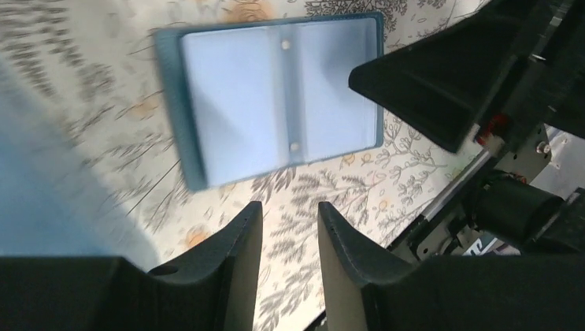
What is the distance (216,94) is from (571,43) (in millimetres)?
176

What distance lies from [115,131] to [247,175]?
0.09 m

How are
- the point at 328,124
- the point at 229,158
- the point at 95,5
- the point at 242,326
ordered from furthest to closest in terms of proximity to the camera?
the point at 328,124 > the point at 229,158 > the point at 95,5 > the point at 242,326

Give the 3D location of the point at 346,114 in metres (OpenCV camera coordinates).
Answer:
(0.041, -0.039, 0.257)

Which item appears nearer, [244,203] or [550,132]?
[244,203]

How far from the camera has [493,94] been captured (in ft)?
0.50

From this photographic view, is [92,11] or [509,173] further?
[509,173]

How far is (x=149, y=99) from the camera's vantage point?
0.20 meters

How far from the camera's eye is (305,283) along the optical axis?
1.005 feet

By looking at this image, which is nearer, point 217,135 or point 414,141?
point 217,135

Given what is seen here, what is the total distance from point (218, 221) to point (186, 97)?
0.09m

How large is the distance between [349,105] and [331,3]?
7.2 cm

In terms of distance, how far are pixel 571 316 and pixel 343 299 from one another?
0.161 ft

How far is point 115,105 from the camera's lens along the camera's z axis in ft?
0.65

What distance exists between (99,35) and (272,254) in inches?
7.72

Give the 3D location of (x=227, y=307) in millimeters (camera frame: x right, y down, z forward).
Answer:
(-14, 29, 70)

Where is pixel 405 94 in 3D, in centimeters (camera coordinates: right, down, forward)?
(6.4, -4.0, 19.0)

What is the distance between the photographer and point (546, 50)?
142 millimetres

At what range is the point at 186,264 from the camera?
0.255 ft

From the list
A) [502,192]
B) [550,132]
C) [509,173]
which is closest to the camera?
[502,192]

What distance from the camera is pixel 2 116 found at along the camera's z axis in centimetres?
17.7

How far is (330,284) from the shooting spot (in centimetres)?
10.0

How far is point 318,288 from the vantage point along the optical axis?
315 millimetres
